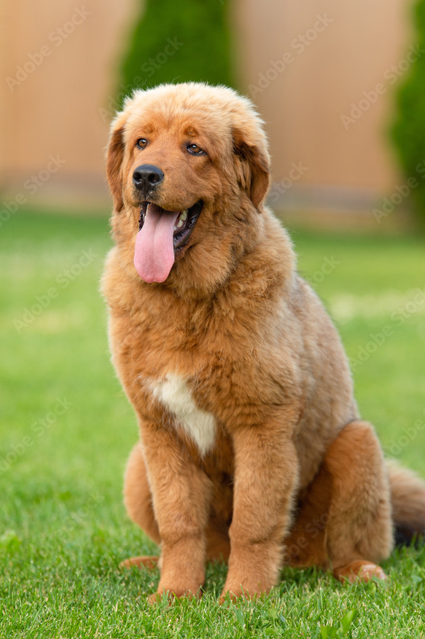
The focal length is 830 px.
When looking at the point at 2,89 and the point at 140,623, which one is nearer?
the point at 140,623

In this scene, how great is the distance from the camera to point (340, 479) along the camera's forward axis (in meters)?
3.47

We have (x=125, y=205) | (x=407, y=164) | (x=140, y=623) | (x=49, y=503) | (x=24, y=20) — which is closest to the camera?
(x=140, y=623)

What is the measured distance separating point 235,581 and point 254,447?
1.70ft

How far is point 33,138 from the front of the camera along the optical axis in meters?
20.3

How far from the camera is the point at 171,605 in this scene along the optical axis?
120 inches

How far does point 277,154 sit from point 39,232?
17.3 feet

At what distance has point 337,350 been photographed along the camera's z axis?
366cm

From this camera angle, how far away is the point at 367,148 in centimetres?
1590

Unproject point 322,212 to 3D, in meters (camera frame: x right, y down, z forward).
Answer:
(2.18, -2.12, 16.42)

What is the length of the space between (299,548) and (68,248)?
10.1m

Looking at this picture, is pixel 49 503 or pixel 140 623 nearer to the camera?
pixel 140 623

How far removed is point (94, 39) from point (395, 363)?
13.6 m

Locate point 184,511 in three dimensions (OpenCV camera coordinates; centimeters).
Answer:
(-11, 76, 327)

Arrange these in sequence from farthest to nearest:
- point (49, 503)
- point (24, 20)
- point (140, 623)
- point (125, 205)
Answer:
point (24, 20) > point (49, 503) > point (125, 205) > point (140, 623)

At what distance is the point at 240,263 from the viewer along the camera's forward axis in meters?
3.24

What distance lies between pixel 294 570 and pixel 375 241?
1124 centimetres

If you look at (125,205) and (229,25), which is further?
(229,25)

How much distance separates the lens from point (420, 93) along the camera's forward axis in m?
14.3

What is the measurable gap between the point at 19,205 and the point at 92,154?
2.07m

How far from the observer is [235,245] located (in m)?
3.22

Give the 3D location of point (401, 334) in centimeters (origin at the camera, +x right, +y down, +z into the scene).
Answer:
(196, 15, 861)

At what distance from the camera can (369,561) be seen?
11.7 ft
